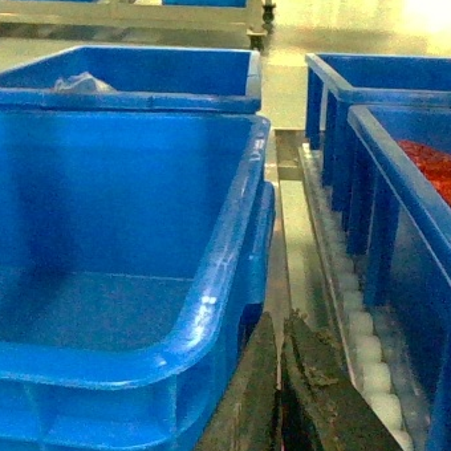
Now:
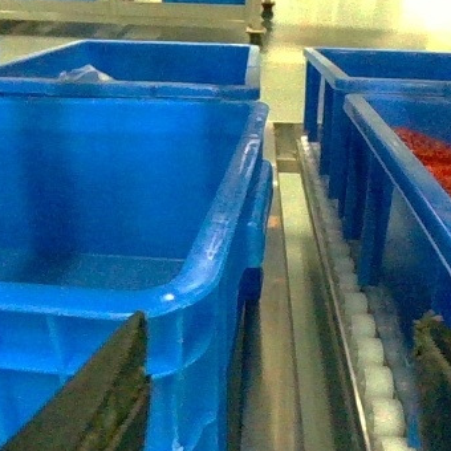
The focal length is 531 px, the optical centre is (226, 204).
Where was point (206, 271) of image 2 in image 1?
[203, 325]
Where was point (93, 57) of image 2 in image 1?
[90, 64]
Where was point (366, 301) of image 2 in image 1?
[372, 322]
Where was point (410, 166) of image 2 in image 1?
[418, 186]
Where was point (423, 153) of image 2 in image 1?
[430, 167]
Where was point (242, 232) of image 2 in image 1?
[243, 268]
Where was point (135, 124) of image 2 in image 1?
[132, 138]
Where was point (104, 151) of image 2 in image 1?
[99, 167]
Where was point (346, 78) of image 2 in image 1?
[350, 89]
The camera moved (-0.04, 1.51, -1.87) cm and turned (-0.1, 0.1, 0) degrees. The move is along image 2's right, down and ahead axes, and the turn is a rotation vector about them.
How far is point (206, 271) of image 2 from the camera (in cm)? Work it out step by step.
In image 1: (203, 325)
Lens distortion: small
With the camera's turn undone = (203, 325) rotated by (0.1, -0.1, 0) degrees = (202, 324)
Parallax in y = 324 − 271 = 53 px
Pixels from centre = 324 − 204 = 120 px
Depth = (focal length × move down − pixels from centre × move ahead) ÷ parallax = (531 × 1.51 − 120 × (-1.87)) ÷ 53 = (801.81 − (-224.4)) ÷ 53 = 1026.21 ÷ 53 = 19.4 cm
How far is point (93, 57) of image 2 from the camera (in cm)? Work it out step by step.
In image 1: (90, 64)
Lens distortion: small
With the camera's turn undone = (90, 64) rotated by (0.1, -0.1, 0) degrees = (89, 63)
Parallax in y = 63 − 57 = 6 px, too small to triangulate
Depth ≈ 102.9 cm
